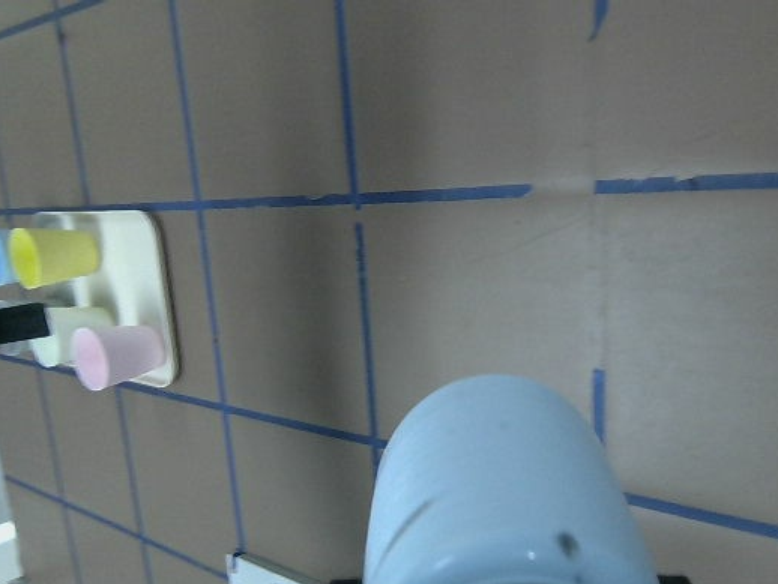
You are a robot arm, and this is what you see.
- What gripper opening do I need for the IKEA cup at x=50, y=255?
(A) 0.044 m
(B) 0.067 m
(C) 0.103 m
- (B) 0.067 m
- Work out how far the IKEA cup at x=50, y=255 is from the camera's viewpoint.
(A) 1.810 m
(B) 0.878 m
- (B) 0.878 m
